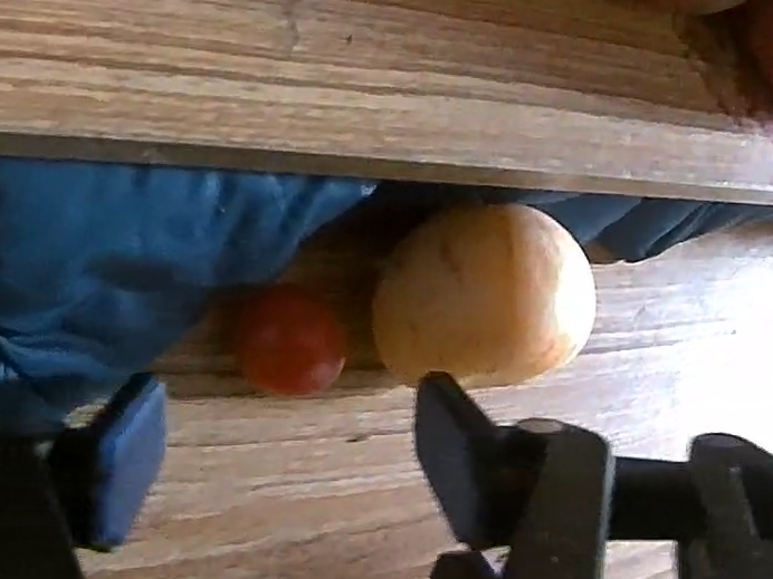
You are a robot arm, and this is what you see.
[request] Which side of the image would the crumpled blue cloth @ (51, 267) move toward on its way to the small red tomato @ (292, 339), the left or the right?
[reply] Right.
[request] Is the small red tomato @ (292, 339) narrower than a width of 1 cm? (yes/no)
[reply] No.
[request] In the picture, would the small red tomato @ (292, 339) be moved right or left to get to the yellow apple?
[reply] Right.
